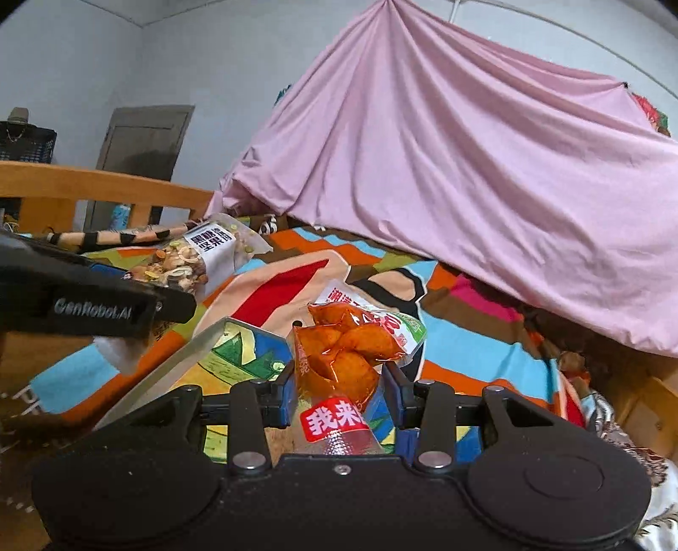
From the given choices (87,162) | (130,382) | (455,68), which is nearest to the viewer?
(130,382)

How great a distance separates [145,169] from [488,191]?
1571 mm

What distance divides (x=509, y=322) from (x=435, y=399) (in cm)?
49.8

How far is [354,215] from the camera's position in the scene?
725mm

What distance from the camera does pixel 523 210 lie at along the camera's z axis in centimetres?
53.6

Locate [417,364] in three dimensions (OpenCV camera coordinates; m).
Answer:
(0.105, 0.103, 0.434)

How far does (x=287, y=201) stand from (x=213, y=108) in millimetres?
804

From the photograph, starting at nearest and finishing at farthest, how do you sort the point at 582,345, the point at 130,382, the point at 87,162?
the point at 130,382 → the point at 582,345 → the point at 87,162

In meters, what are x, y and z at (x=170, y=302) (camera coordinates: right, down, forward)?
(-0.094, 0.006, 0.155)

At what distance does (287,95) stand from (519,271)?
78.0cm

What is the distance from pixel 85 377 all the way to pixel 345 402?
0.289 metres

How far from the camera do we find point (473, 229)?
0.588 metres

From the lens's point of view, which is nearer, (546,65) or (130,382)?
(130,382)

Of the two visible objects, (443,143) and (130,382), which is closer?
(130,382)

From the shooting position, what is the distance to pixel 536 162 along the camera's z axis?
53.2 cm

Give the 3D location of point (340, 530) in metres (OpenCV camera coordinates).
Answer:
(-0.001, 0.037, 0.039)

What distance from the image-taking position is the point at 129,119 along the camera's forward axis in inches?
53.37

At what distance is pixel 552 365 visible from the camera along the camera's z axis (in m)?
0.433

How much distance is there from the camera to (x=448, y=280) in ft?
1.842

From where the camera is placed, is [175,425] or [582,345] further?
[582,345]

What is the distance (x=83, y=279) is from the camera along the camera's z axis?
0.251 feet

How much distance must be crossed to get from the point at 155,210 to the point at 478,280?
725 mm

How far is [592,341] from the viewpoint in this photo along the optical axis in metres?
0.582
